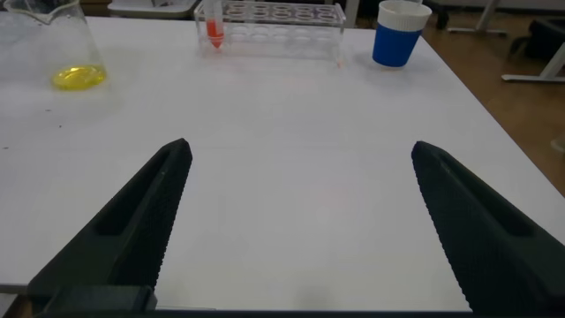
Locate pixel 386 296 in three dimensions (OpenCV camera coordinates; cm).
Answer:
(8.2, 10.4, 22.0)

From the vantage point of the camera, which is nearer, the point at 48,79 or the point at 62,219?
the point at 62,219

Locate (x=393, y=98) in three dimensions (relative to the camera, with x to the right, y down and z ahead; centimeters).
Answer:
(16.8, -9.4, 42.5)

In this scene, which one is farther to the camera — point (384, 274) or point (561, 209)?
point (561, 209)

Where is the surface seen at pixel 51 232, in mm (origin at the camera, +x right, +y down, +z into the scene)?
(-199, 61, 247)

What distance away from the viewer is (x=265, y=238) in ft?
0.826

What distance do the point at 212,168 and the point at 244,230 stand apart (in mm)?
87

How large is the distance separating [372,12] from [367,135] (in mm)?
3078

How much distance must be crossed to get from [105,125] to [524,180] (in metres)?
0.495

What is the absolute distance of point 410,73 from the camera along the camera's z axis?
1.579ft

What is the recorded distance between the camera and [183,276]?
225 millimetres

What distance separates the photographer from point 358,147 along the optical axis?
34.4cm

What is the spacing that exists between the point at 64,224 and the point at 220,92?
0.829ft

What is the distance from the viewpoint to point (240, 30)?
1.629 ft

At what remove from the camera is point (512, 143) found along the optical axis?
358mm

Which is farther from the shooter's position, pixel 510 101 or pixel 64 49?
pixel 510 101

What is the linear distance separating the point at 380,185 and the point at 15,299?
0.331 m

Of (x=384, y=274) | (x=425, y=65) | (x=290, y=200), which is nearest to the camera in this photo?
(x=384, y=274)

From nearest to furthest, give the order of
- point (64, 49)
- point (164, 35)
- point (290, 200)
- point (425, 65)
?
1. point (290, 200)
2. point (64, 49)
3. point (425, 65)
4. point (164, 35)

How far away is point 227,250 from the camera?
0.242 meters

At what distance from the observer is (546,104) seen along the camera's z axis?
1.818 metres

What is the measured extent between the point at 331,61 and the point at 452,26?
3.034 m

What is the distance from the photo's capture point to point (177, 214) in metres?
0.266
